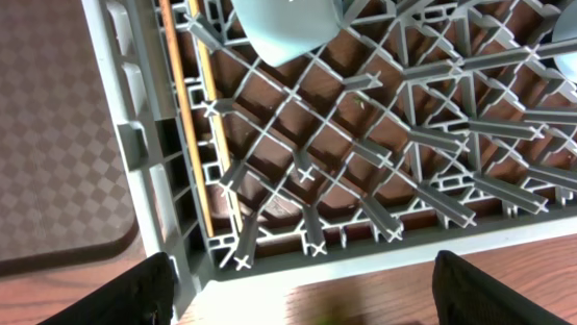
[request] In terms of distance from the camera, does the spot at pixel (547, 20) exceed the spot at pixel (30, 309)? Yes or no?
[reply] no
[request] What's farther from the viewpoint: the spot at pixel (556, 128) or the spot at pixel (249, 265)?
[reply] the spot at pixel (556, 128)
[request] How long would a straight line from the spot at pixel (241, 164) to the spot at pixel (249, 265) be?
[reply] roughly 8.9 centimeters
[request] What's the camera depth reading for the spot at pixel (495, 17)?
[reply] roughly 28.7 centimeters
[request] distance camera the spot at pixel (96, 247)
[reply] roughly 32.1 centimeters
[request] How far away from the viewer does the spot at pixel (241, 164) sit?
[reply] roughly 28.8 centimeters
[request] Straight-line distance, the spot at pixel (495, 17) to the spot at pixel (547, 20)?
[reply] roughly 4.6 centimeters
